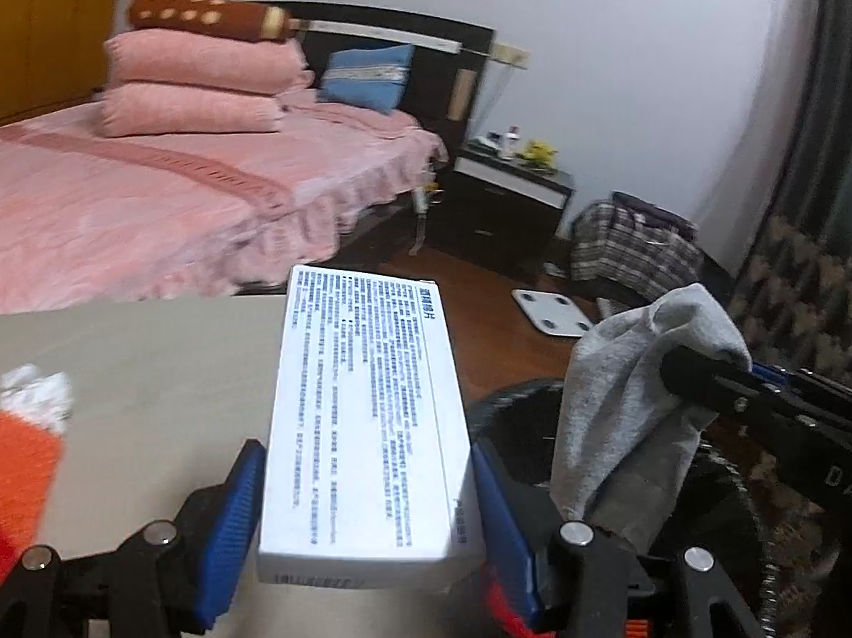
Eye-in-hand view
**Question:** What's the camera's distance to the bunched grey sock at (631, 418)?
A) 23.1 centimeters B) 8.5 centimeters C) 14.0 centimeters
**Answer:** C

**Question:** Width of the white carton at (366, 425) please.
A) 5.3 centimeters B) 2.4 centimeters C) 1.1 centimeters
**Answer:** A

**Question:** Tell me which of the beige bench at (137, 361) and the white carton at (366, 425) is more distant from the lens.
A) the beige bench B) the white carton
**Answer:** A

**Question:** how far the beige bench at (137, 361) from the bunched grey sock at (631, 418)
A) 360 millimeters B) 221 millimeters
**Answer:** A

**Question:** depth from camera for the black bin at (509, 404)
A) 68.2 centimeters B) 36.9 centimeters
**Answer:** B

